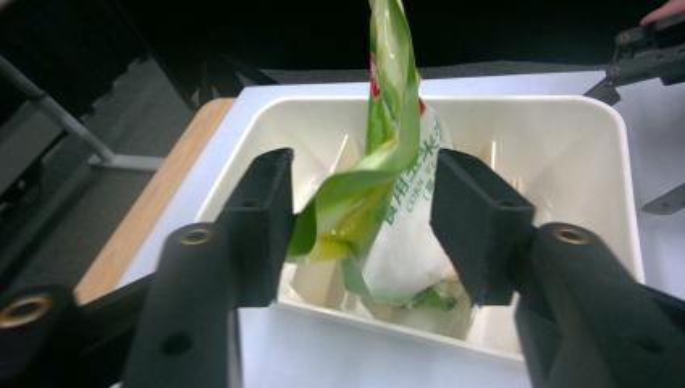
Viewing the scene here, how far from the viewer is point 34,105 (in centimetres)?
131.7

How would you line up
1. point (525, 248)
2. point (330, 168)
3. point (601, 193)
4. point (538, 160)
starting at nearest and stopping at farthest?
1. point (525, 248)
2. point (601, 193)
3. point (538, 160)
4. point (330, 168)

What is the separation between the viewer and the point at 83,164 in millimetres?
1721

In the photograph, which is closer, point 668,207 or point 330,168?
point 668,207

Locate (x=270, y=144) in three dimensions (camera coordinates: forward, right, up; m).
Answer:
(0.282, -0.058, 0.040)

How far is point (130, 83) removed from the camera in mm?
2130

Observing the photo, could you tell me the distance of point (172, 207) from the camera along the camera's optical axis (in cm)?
37.2

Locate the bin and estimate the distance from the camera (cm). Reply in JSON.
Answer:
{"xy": [566, 122], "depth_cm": 21.2}

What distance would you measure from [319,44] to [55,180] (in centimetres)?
147.6

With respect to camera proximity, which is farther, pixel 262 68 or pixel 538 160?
pixel 262 68

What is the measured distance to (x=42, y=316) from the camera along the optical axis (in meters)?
0.06

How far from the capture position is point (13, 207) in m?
1.65

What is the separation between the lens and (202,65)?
1.37m

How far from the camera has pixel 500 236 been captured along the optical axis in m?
0.08

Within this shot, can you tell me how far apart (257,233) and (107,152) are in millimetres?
1842

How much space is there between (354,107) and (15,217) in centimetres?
203.1

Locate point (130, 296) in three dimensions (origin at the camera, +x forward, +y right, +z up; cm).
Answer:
(7.0, -4.3, -2.0)

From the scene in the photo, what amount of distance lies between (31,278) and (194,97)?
928 millimetres
